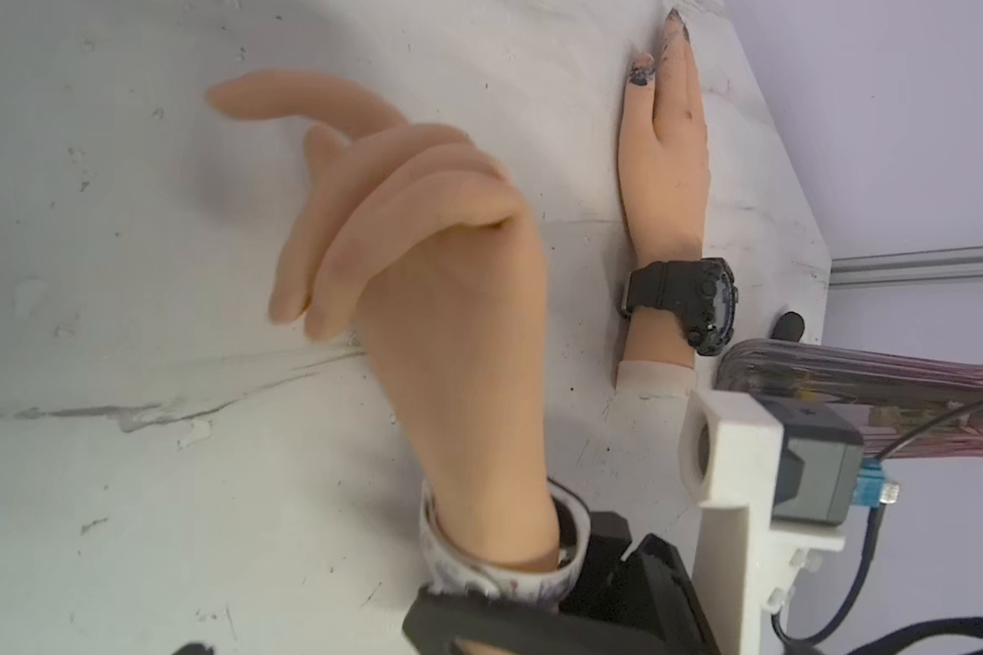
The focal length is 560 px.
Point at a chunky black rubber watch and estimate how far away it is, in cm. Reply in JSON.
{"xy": [681, 304], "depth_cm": 32.6}
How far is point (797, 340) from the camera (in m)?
0.605
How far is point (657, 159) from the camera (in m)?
0.347
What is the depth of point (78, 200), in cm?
15.5
